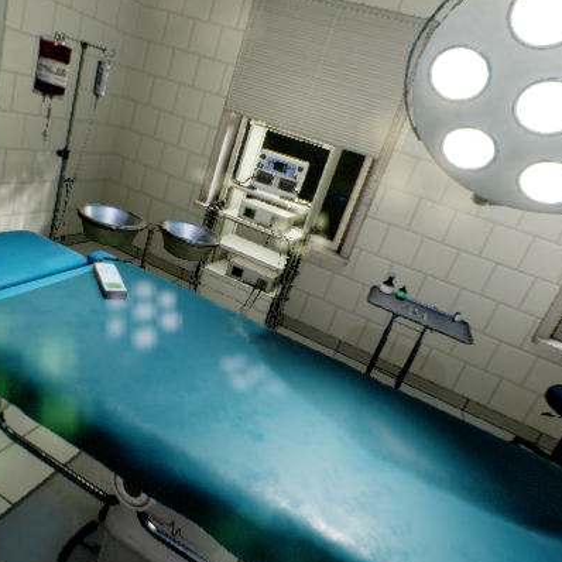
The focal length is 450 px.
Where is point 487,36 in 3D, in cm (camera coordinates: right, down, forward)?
(44, -53, 101)

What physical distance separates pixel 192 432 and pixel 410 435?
2.06ft

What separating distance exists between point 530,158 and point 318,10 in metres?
2.62

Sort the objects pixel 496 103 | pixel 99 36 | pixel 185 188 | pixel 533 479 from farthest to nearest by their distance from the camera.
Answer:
pixel 185 188, pixel 99 36, pixel 533 479, pixel 496 103

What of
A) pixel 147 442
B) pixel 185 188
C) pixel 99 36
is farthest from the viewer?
pixel 185 188

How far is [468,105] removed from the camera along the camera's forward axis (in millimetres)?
1141

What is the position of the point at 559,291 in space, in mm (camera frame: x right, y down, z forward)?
(1810, 61, 3206)

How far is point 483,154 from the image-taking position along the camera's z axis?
122cm

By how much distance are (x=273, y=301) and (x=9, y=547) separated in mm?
2020

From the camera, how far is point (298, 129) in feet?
11.2

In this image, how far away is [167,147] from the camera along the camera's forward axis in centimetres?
381

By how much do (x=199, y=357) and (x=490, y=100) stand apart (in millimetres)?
981

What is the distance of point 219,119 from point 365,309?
1926 millimetres

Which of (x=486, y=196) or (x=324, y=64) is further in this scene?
(x=324, y=64)

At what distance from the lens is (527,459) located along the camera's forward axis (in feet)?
4.56

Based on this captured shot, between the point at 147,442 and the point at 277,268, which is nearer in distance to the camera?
the point at 147,442

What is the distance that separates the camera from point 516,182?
4.04 feet

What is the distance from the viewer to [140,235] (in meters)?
4.08

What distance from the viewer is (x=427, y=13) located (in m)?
3.05

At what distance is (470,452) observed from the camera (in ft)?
4.33

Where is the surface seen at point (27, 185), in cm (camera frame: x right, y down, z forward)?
(-191, -72, 318)

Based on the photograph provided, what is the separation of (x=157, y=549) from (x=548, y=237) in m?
3.01

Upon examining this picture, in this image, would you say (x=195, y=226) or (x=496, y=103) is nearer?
(x=496, y=103)
